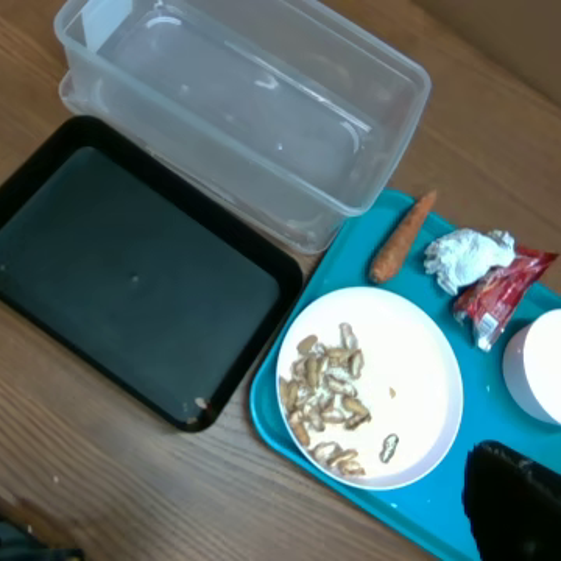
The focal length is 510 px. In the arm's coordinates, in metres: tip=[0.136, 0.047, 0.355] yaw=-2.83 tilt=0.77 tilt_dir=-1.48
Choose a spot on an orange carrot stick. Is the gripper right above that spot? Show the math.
Orange carrot stick: pixel (391, 254)
Spot straight below the gripper: (132, 439)
Offset right in the image: about 0.243 m
Offset up in the image: about 0.180 m
Image right, in the arm's axes = (cos(yaw), sin(yaw)) = (cos(-2.83), sin(-2.83)) = (-0.952, -0.307)
Image up, in the arm's axes = (-sin(yaw), cos(yaw)) = (0.307, -0.952)
Move = offset right * image right + offset up * image up = 0.243 * (-0.952, -0.307) + 0.180 * (0.307, -0.952) = (-0.176, -0.246) m
Target = tip + move = (0.136, 0.047) + (-0.176, -0.246) = (-0.040, -0.199) m
Distance to move = sqrt((-0.176)^2 + (-0.246)^2) = 0.302 m
Lined up (within 0.02 m)? 0.302 >= 0.02, so no
